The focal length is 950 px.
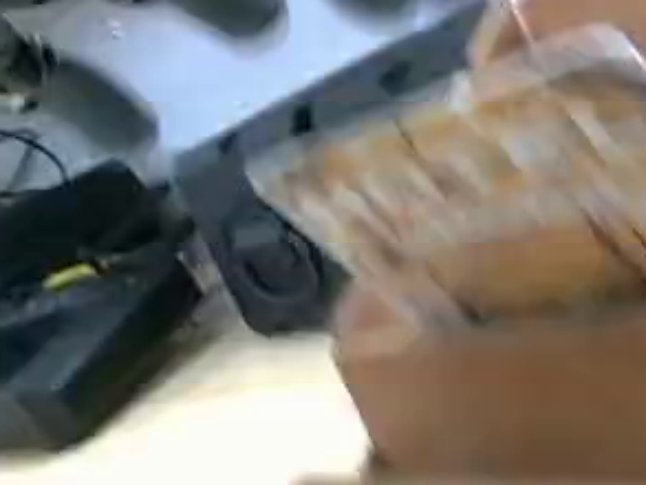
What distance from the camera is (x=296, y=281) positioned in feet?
1.438

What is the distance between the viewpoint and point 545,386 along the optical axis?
0.452 ft

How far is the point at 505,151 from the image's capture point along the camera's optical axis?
0.371 feet

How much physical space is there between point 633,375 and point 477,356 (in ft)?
0.077

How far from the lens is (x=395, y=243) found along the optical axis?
0.133 metres

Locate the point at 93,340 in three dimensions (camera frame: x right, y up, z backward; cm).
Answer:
(-11.4, -4.9, -46.5)

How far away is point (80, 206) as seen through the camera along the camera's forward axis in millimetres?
664

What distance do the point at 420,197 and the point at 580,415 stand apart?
41 millimetres

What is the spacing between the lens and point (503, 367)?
5.55 inches

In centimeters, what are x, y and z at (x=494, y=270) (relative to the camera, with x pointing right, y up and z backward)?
(2.3, -0.4, -13.2)

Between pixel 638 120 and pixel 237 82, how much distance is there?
564 mm

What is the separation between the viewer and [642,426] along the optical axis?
13.1 cm

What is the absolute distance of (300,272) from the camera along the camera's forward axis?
433 millimetres

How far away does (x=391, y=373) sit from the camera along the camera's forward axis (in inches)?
6.13

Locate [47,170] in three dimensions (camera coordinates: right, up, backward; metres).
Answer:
(-0.229, 0.059, -0.784)
